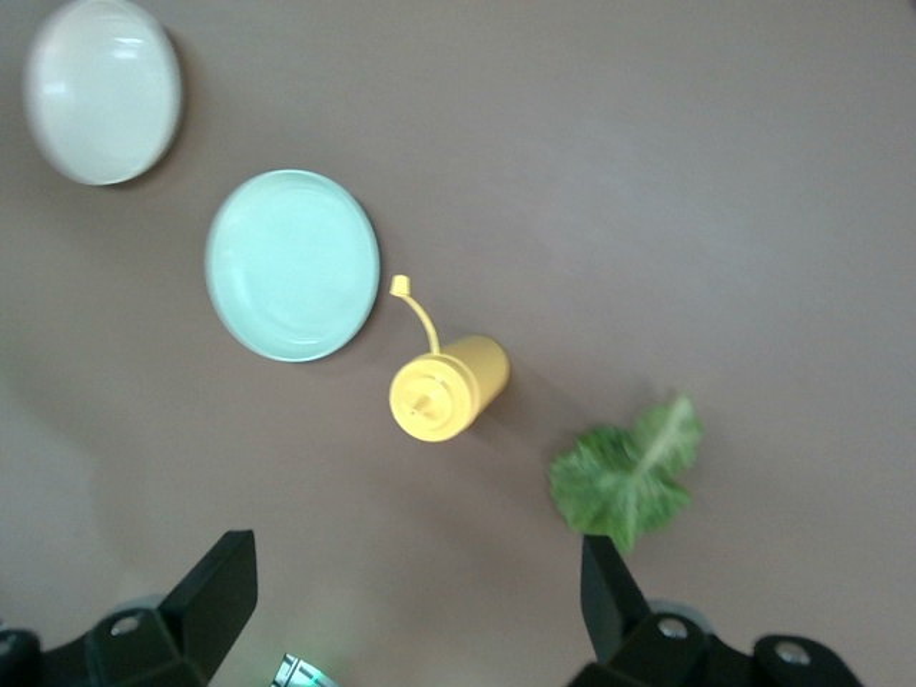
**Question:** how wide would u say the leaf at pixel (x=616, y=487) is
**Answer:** The leaf at pixel (x=616, y=487): about 13.7 cm.

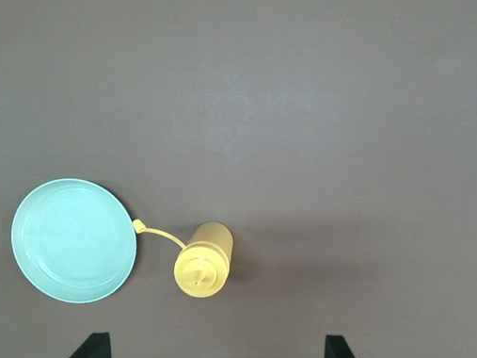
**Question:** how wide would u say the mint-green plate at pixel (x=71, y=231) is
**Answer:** The mint-green plate at pixel (x=71, y=231): about 19.8 cm.

